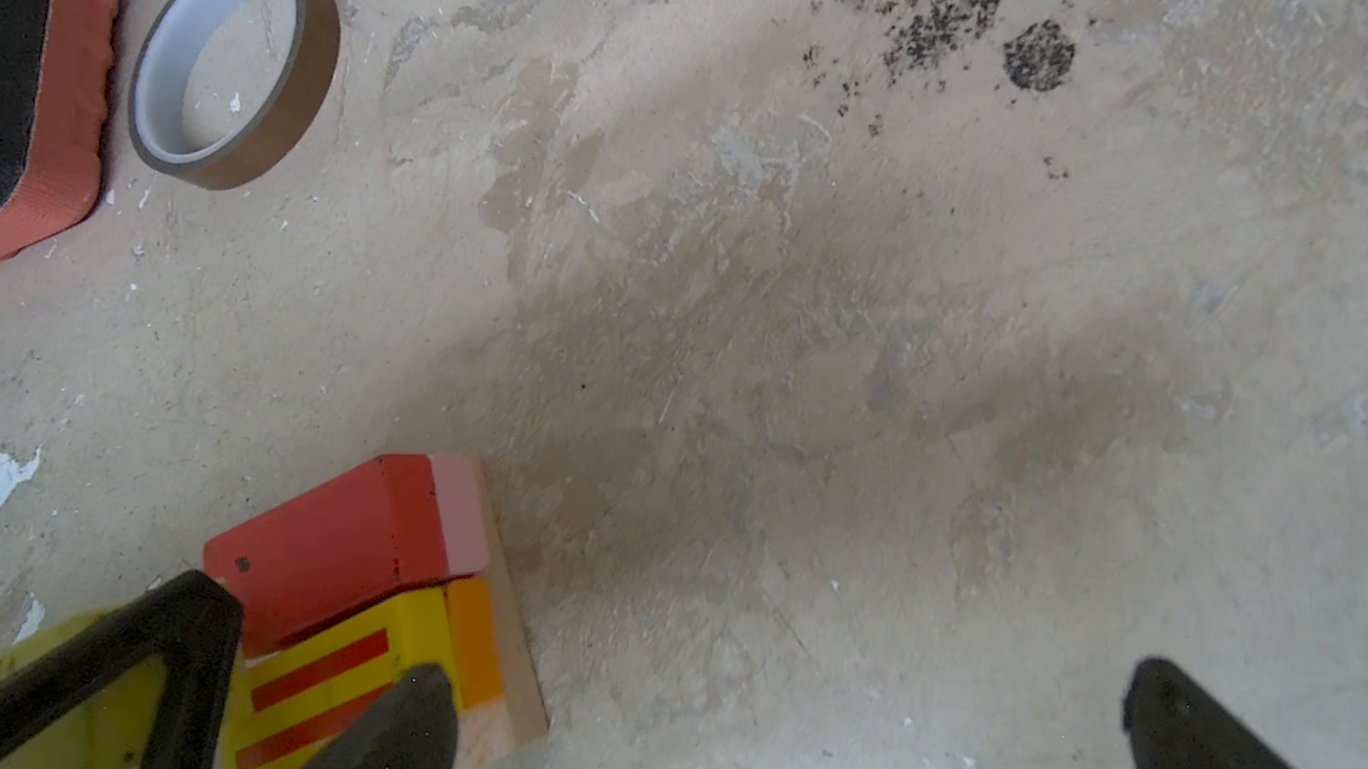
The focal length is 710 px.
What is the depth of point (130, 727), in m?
0.137
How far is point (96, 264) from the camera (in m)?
0.291
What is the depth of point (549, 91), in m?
0.238
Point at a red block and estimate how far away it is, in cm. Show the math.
Position in the image: (385, 531)
Edges: (327, 482), (374, 603)
Size in the image = √((374 − 327)² + (603 − 482)²) = 130 px
Actual size ≈ 3.0 cm
Distance from the camera = focal length × actual size / size in the image = 710 × 3.0 / 130 = 16.4 cm
